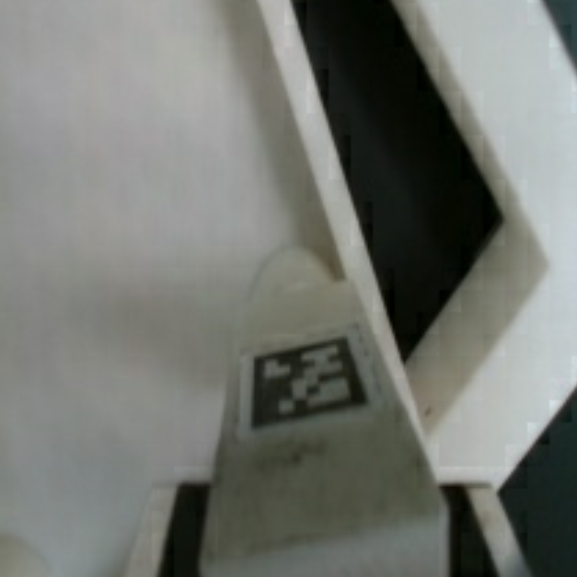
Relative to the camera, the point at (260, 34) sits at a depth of 13cm.
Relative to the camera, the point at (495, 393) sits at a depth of 12cm.
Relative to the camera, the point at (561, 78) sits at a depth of 10cm.
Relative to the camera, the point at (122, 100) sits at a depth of 12cm.
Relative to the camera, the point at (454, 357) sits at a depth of 12cm.
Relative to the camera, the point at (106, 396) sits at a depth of 14cm.
